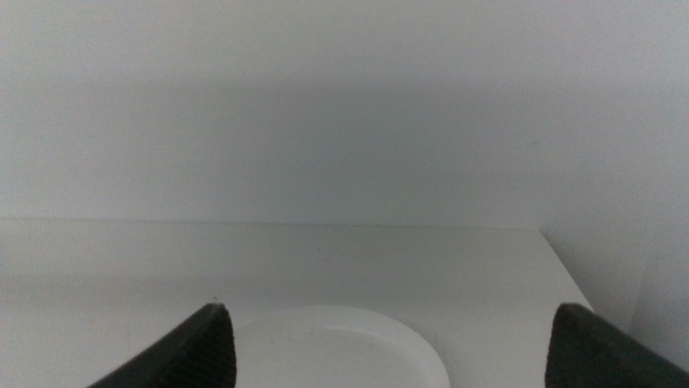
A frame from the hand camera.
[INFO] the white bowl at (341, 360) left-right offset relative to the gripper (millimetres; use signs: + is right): -25
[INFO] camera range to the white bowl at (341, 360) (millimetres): 422
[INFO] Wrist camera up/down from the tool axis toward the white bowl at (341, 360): down
